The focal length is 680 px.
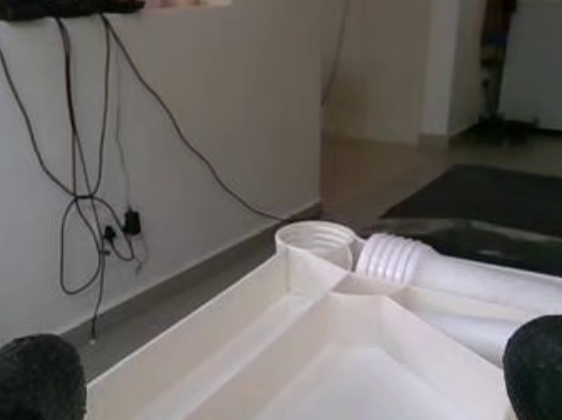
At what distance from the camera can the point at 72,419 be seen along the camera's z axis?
88mm

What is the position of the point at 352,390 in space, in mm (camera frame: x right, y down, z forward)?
(32, 82, 300)

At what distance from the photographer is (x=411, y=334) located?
0.32 metres

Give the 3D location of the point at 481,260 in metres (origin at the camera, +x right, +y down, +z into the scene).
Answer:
(0.138, 0.036, 0.476)

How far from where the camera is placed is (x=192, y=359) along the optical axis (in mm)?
316

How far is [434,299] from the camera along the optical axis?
0.34m

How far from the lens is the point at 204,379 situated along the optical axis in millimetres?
306

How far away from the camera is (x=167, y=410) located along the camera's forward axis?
28.2 centimetres

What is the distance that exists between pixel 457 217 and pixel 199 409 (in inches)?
14.05

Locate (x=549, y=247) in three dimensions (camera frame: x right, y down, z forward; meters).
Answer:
(0.196, 0.029, 0.507)

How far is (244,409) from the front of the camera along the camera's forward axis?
0.955 ft

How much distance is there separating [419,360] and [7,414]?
0.26 m

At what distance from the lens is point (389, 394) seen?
298 mm

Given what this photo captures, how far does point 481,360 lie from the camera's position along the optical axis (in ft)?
0.95
